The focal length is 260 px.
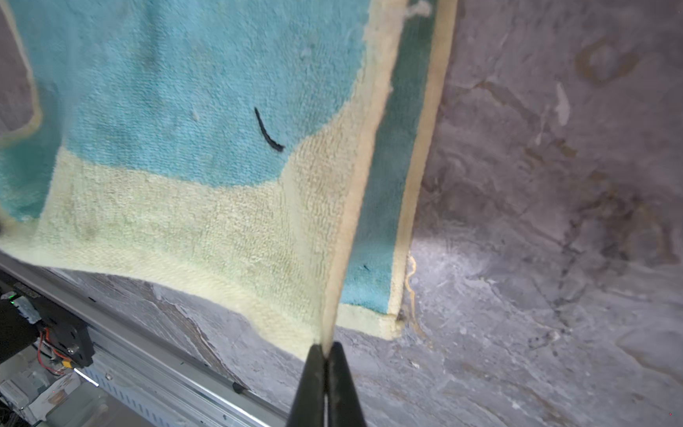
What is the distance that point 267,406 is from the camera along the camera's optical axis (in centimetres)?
23.3

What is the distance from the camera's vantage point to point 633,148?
0.294 ft

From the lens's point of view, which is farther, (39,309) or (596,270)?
(39,309)

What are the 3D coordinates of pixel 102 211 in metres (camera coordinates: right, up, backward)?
(-0.115, 0.001, -0.119)

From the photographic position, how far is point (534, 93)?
0.09m

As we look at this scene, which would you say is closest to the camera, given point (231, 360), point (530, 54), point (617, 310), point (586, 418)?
point (530, 54)

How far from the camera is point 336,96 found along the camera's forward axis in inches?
3.87

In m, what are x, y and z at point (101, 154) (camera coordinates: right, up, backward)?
(-0.113, 0.026, -0.116)

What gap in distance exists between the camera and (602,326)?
4.45 inches

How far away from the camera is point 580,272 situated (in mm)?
108

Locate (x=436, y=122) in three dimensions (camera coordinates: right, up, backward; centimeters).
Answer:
(3.6, 3.3, -10.2)

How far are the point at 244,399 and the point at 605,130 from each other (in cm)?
29.2

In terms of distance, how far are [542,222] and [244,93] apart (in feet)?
0.42

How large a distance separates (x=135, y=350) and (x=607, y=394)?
1.201 ft

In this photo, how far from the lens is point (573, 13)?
3.21 inches

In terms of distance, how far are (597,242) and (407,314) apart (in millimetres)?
81

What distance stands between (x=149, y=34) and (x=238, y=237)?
0.291 ft

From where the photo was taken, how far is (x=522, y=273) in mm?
115

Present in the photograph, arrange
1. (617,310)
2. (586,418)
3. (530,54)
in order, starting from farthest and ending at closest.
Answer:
(586,418)
(617,310)
(530,54)

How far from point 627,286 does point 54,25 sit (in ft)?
0.93

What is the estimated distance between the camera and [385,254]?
0.419 ft

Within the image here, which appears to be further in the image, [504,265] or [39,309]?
[39,309]

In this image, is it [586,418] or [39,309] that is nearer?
[586,418]
